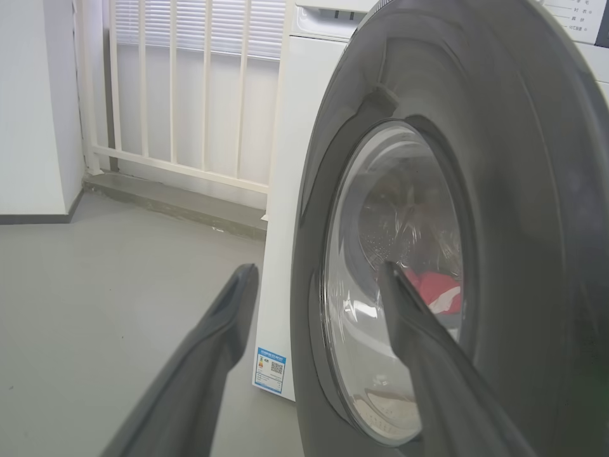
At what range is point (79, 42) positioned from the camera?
64.24 inches

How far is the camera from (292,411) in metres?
0.688

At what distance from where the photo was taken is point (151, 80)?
1.659 m

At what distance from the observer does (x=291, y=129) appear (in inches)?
19.90

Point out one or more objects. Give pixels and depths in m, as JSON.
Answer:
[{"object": "white railing", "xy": [173, 95], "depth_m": 1.634}]

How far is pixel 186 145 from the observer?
5.608 feet

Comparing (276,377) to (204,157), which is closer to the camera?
(276,377)

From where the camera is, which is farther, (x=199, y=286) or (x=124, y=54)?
(x=124, y=54)

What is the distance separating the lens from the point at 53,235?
4.546 ft

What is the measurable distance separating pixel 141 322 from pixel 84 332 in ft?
0.474

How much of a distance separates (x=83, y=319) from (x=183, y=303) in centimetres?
28.1

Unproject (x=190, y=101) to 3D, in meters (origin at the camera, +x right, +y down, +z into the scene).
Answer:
(-0.580, -0.646, 1.618)

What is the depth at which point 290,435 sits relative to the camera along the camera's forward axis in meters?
0.635

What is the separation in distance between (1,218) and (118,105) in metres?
0.816

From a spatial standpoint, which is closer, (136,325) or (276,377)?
(276,377)

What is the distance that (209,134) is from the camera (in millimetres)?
1643

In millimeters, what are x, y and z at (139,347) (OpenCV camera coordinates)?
(-443, 322, 825)

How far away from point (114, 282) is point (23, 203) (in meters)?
0.758
